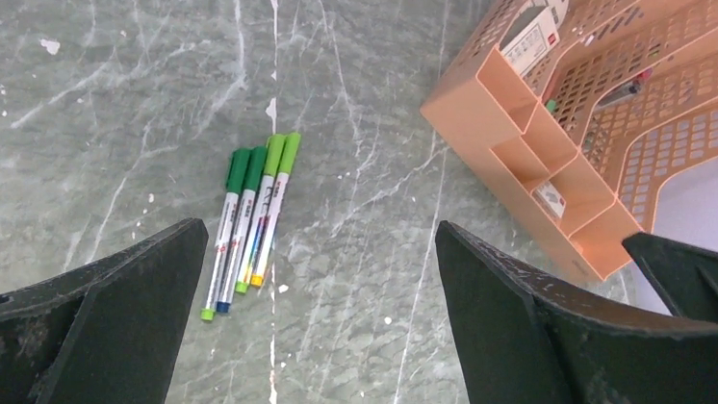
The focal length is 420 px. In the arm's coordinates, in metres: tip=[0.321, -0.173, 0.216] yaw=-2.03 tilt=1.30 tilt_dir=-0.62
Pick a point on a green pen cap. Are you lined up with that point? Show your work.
Green pen cap: at (271, 155)
Spot straight below the gripper: (191, 283)
Error right in the picture ≈ 0.051 m
Error up in the picture ≈ 0.115 m
Picture right, in the arm's axes = (cos(yaw), sin(yaw)) = (cos(-2.03), sin(-2.03)) = (-0.443, -0.896)
Picture up, in the arm's axes = (-sin(yaw), cos(yaw)) = (0.896, -0.443)
Move = error right × picture right + error up × picture up = 0.051 × (-0.443, -0.896) + 0.115 × (0.896, -0.443) = (0.080, -0.097) m
New position = tip + move = (0.321, -0.173) + (0.080, -0.097) = (0.401, -0.270) m
Length of the move = √(0.080² + (-0.097)²) = 0.126 m
Lined up (within 0.02 m)? 0.126 ≥ 0.02, so no
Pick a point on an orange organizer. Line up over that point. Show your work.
Orange organizer: at (499, 81)
Spot straight below the gripper: (191, 283)
Error right in the picture ≈ 0.293 m
Error up in the picture ≈ 0.240 m
Picture right, in the arm's axes = (cos(yaw), sin(yaw)) = (cos(-2.03), sin(-2.03)) = (-0.443, -0.896)
Picture up, in the arm's axes = (-sin(yaw), cos(yaw)) = (0.896, -0.443)
Move = error right × picture right + error up × picture up = 0.293 × (-0.443, -0.896) + 0.240 × (0.896, -0.443) = (0.085, -0.369) m
New position = tip + move = (0.321, -0.173) + (0.085, -0.369) = (0.406, -0.542) m
Length of the move = √(0.085² + (-0.369)²) = 0.379 m
Lined up to begin with (within 0.02 m)? 0.379 ≥ 0.02, so no
